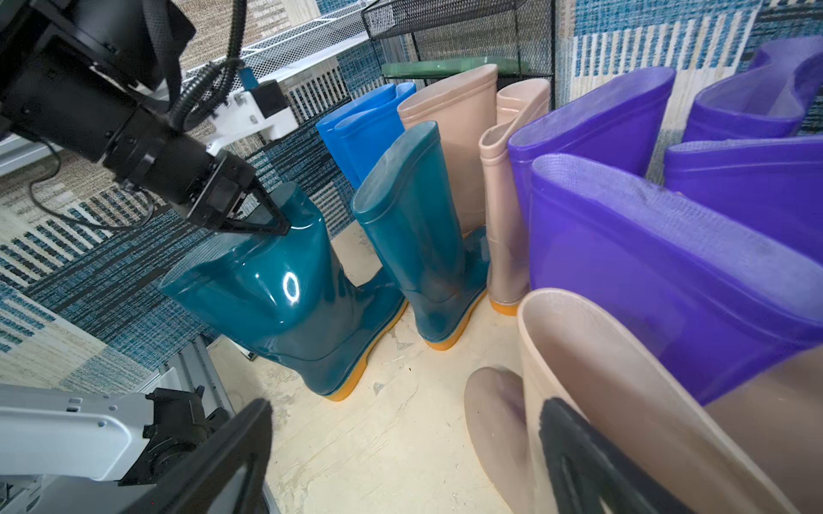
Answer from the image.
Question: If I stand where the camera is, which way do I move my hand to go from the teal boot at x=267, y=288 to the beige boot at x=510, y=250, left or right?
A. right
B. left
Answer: A

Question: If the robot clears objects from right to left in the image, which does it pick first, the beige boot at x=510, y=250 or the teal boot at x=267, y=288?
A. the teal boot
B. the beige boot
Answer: B

